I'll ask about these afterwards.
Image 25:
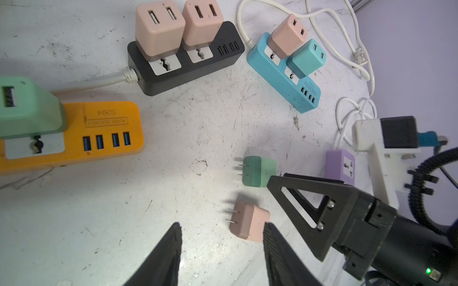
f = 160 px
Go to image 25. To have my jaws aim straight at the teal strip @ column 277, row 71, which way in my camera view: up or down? Up
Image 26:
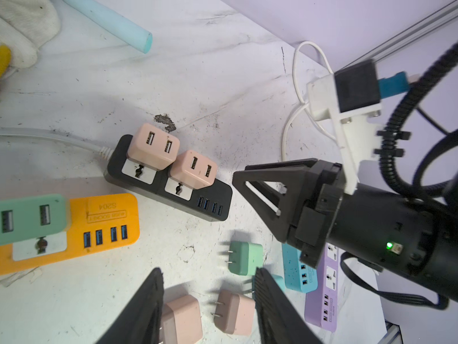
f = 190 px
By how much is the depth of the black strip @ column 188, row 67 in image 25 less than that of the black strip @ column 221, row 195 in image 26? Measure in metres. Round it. 0.06 m
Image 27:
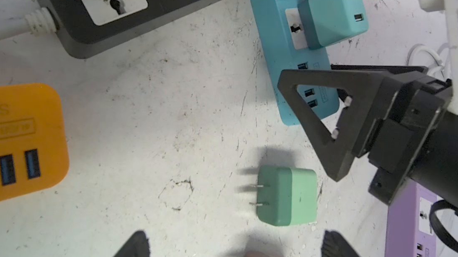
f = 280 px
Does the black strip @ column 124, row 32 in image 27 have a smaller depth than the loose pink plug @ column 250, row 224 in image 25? Yes
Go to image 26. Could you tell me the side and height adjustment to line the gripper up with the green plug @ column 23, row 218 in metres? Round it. 0.12 m left and 0.01 m up
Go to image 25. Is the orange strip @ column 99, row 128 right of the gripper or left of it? Left
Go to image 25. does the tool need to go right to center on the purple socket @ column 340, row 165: Yes
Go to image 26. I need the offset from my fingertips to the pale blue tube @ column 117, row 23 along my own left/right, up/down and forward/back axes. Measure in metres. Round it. 0.12 m left, 0.13 m up and 0.23 m forward
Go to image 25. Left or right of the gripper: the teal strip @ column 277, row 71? Right
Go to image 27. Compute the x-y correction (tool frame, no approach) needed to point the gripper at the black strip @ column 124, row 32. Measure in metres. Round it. 0.07 m left and 0.04 m up
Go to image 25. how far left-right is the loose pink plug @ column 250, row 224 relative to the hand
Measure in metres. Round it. 0.03 m right
